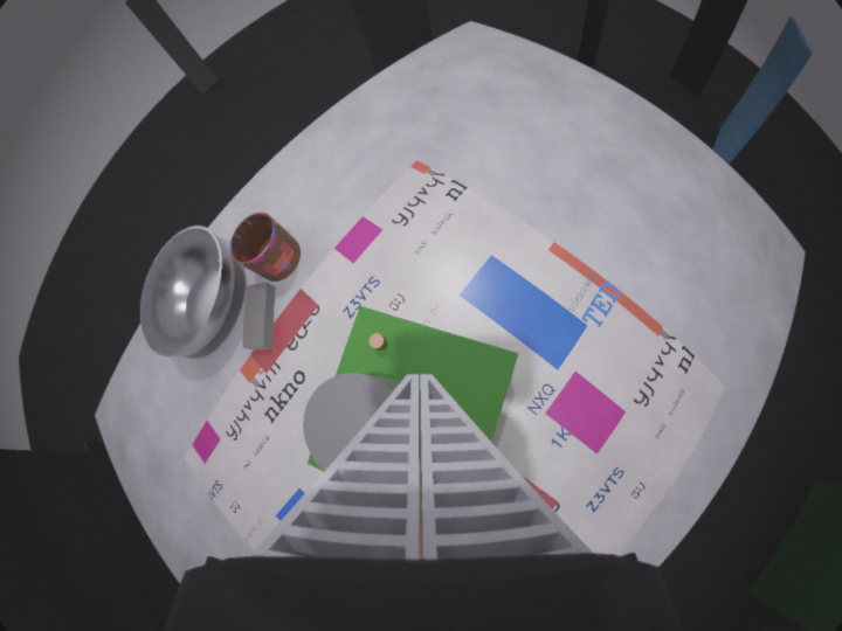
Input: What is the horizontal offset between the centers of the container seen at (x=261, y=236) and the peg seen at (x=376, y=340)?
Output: Approximately 15.1 centimetres
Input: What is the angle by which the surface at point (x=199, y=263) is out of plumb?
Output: Approximately 54 deg
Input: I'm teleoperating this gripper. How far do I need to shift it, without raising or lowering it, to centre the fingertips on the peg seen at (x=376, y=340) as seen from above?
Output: Approximately 4.4 centimetres
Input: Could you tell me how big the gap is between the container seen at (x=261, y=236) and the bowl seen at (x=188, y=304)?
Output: Approximately 1.1 centimetres
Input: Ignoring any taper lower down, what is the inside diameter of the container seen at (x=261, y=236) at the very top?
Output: Approximately 4.4 centimetres
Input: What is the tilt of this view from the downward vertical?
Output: Approximately 16 deg
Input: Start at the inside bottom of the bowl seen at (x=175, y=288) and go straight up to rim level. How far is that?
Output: Approximately 4.4 centimetres
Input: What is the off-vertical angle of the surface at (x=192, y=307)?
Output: Approximately 90 deg
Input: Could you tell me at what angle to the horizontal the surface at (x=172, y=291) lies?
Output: Approximately 44 deg
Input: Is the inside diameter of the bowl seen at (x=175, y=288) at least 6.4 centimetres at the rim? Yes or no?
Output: Yes
